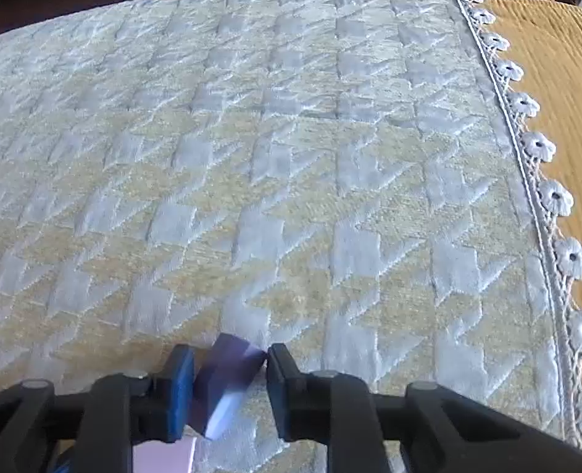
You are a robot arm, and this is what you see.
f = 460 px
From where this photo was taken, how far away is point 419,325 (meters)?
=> approximately 0.176 meters
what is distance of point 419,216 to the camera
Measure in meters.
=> approximately 0.206 meters
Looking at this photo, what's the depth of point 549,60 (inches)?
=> approximately 10.5 inches
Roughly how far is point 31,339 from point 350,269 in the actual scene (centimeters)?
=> approximately 14.8 centimeters
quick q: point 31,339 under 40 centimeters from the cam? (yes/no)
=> yes
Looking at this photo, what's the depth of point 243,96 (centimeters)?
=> approximately 26.3 centimeters
